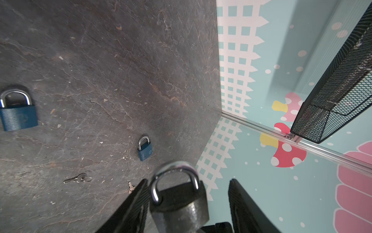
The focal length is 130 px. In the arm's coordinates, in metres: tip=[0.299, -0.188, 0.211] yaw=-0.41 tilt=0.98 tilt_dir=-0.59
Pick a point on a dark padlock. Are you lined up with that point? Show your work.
Dark padlock: pixel (179, 206)
Where the gripper would land if lowered straight down: (187, 187)
Offset right in the picture ≈ -0.018 m
Offset up in the picture ≈ 0.018 m, after correcting for the viewing angle (in raw pixels, the point is below the landing spot)
Picture right, in the arm's axes = (cos(yaw), sin(yaw)) = (cos(-0.41), sin(-0.41)) = (0.917, -0.399)
Picture up, in the arm's axes = (-sin(yaw), cos(yaw)) = (0.399, 0.917)
Move = offset right · picture right + offset up · picture up = -0.018 · (0.917, -0.399) + 0.018 · (0.399, 0.917) = (-0.009, 0.024) m
Goal = tip + move = (0.299, -0.188) + (-0.009, 0.024) = (0.290, -0.164) m
Distance to move = √((-0.009)² + 0.024²) = 0.026 m
Lined up (within 0.02 m)? 0.026 ≥ 0.02, so no
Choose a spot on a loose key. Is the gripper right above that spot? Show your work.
Loose key: pixel (77, 179)
Where the gripper would land if lowered straight down: (187, 187)
Offset right in the picture ≈ -0.043 m
Offset up in the picture ≈ -0.124 m, after correcting for the viewing angle (in raw pixels, the point is above the landing spot)
Picture right, in the arm's axes = (cos(yaw), sin(yaw)) = (cos(-0.41), sin(-0.41)) = (0.917, -0.399)
Picture up, in the arm's axes = (-sin(yaw), cos(yaw)) = (0.399, 0.917)
Move = offset right · picture right + offset up · picture up = -0.043 · (0.917, -0.399) + (-0.124) · (0.399, 0.917) = (-0.089, -0.097) m
Goal = tip + move = (0.299, -0.188) + (-0.089, -0.097) = (0.210, -0.285) m
Distance to move = √((-0.089)² + (-0.097)²) = 0.132 m
Lined up (within 0.02 m)? 0.132 ≥ 0.02, so no
